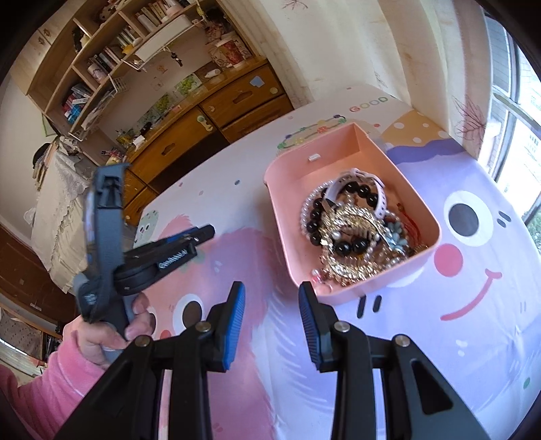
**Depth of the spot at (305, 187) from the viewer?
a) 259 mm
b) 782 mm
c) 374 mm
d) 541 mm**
a

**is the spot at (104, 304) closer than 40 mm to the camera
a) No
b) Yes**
a

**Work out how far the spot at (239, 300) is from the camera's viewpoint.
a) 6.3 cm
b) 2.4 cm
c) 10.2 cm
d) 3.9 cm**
c

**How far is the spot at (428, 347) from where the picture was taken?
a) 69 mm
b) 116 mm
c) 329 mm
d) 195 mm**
b

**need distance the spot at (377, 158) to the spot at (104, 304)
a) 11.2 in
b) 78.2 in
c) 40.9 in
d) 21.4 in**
a

